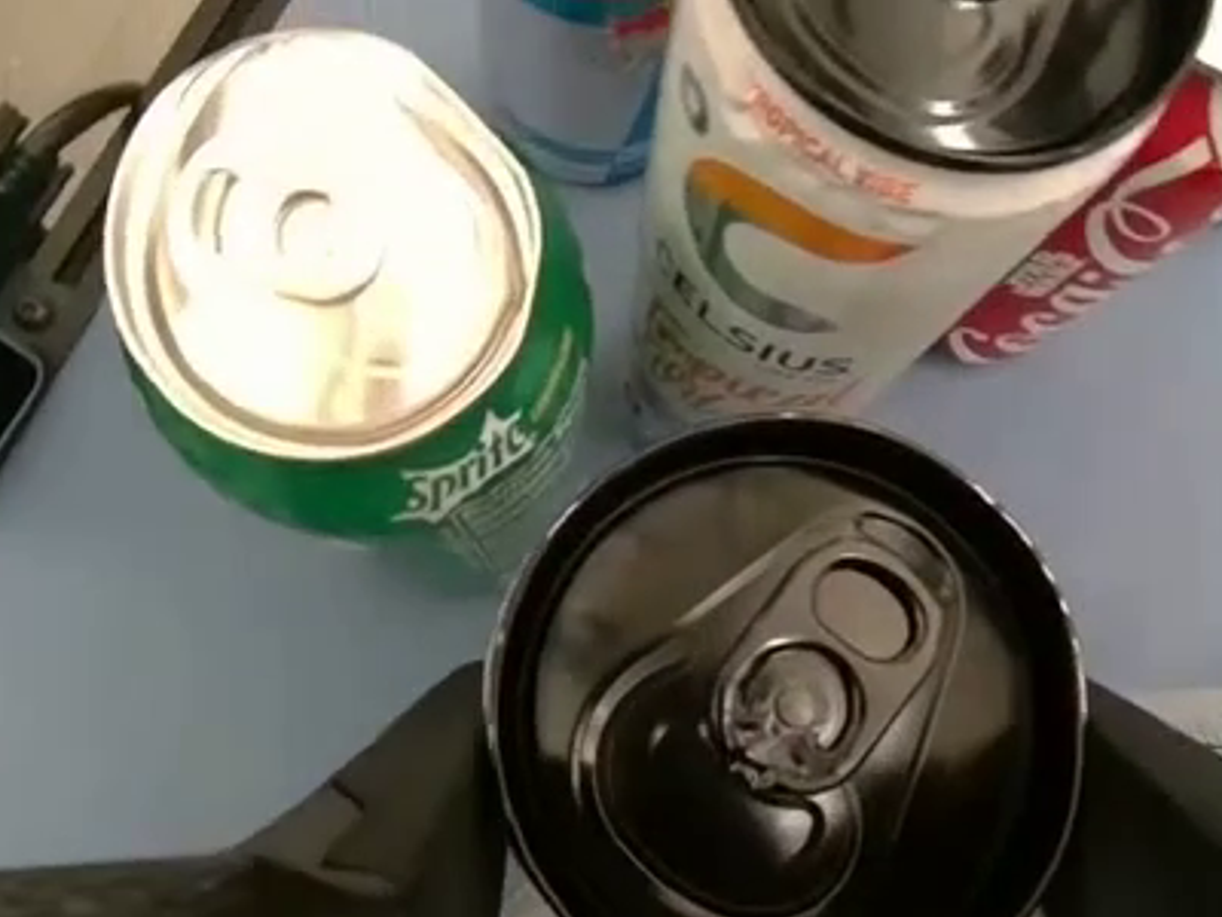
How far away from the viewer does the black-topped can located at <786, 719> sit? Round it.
9 cm.
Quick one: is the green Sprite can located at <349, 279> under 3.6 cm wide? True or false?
False.
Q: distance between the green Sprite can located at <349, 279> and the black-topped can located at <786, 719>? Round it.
7 cm.
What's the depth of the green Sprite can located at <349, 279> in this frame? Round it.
12 cm.
